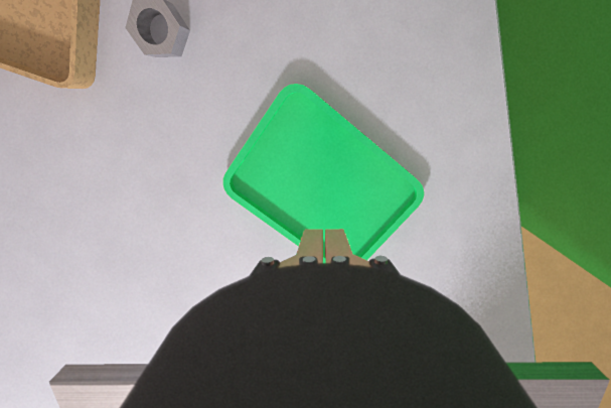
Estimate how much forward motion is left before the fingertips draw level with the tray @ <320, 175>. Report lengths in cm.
11.6 cm.

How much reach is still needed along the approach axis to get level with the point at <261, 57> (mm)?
120 mm.

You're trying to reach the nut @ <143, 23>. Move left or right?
Left.

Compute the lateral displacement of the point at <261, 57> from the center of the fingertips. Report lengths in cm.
Left by 4.5 cm.

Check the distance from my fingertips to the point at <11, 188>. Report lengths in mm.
297 mm.

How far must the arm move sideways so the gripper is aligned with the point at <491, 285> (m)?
Right by 0.152 m.

